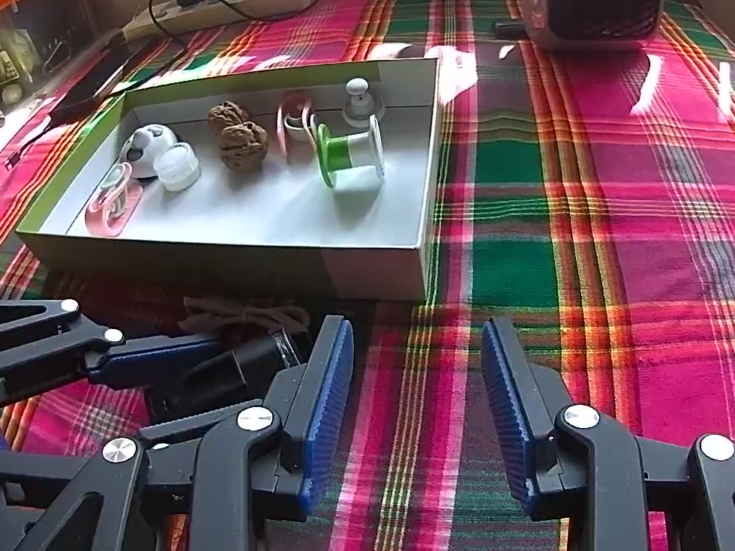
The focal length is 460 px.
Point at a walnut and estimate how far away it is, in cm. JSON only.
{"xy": [242, 142], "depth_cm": 24.7}
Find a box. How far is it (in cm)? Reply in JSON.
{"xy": [271, 230], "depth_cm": 22.7}
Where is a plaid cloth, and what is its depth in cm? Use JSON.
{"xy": [667, 237], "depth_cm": 20.0}
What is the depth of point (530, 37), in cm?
33.3
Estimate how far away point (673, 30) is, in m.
0.364
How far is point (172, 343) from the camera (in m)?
0.154
